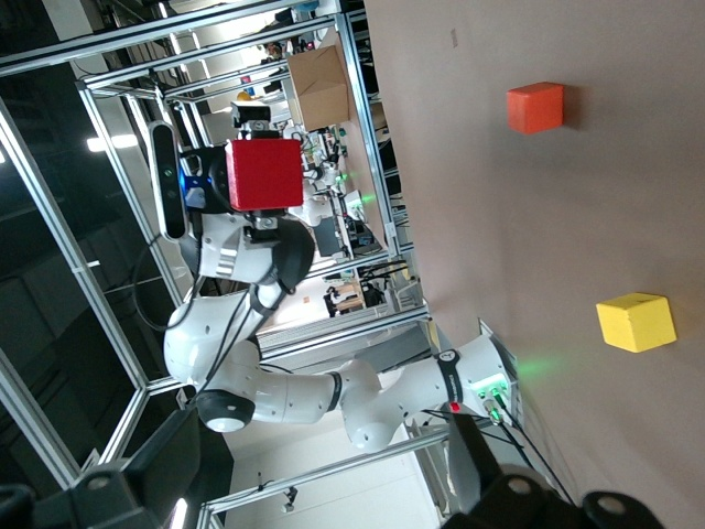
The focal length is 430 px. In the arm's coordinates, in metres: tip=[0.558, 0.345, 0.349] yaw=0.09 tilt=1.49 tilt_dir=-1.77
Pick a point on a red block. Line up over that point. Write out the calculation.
Red block: at (264, 172)
Going straight down, the gripper lands: right of the picture
Offset right in the picture ≈ -0.194 m
Offset up in the picture ≈ -0.189 m
Picture right, in the arm's axes = (cos(yaw), sin(yaw)) = (cos(0.09), sin(0.09)) = (0.996, 0.090)
Picture up, in the arm's axes = (-sin(yaw), cos(yaw)) = (-0.090, 0.996)
Move = offset right × picture right + offset up × picture up = -0.194 × (0.996, 0.090) + (-0.189) × (-0.090, 0.996) = (-0.176, -0.206) m
New position = tip + move = (0.558, 0.345) + (-0.176, -0.206) = (0.382, 0.139) m
Length of the move = √((-0.176)² + (-0.206)²) = 0.271 m
Already lined up (within 0.02 m)? 0.271 ≥ 0.02, so no
